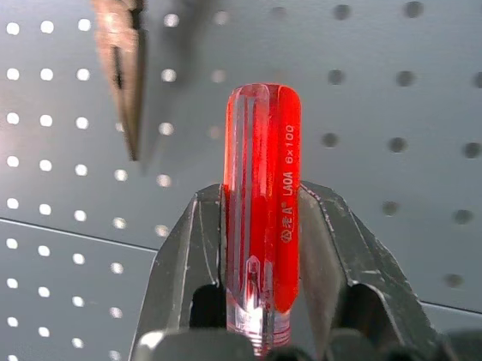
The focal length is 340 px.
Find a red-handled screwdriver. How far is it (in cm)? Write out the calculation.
Pixel: (261, 207)
Edge pixels: (258, 352), (263, 83)
Size in the image = sqrt((263 - 258)^2 + (352 - 83)^2) = 269 px
True size ≈ 7.6 cm
Distance = focal length * true size / size in the image = 340 * 7.6 / 269 = 9.6 cm
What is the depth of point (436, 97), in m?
0.131
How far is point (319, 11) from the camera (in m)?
0.139
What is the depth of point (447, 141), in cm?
13.2
